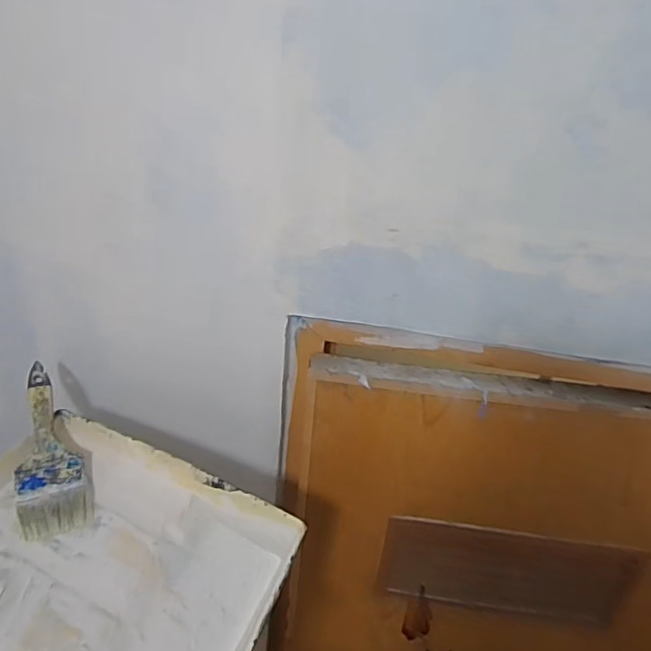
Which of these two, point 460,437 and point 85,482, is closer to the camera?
point 85,482

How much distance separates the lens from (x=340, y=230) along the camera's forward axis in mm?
591

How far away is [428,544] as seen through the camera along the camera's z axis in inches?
33.18

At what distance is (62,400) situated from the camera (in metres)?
0.764

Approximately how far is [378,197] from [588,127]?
19.8 centimetres

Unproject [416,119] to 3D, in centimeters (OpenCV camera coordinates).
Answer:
(8.6, -19.8, 53.1)

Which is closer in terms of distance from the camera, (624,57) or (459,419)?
(624,57)

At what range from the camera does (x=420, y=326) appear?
64.3 cm

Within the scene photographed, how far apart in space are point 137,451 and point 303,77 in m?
0.448

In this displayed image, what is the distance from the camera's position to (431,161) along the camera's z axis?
0.549 metres

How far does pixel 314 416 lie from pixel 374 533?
23.3 centimetres

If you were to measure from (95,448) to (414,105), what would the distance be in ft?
1.713

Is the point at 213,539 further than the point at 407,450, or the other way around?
the point at 407,450

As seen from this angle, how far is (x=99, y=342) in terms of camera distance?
2.427ft

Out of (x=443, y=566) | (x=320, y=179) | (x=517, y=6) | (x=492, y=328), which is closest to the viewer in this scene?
(x=517, y=6)

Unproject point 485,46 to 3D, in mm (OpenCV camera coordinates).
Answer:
(140, -245, 492)

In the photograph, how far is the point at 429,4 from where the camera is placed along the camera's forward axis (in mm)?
481

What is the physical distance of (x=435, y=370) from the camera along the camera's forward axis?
2.281 ft

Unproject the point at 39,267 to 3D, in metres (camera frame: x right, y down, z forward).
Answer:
(-0.376, -0.076, 0.694)

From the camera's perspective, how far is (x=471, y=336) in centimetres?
64.4

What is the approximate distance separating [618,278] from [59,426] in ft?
2.161

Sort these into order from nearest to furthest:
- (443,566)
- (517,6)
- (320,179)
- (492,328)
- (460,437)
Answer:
(517,6) → (320,179) → (492,328) → (460,437) → (443,566)

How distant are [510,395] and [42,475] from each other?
546 mm
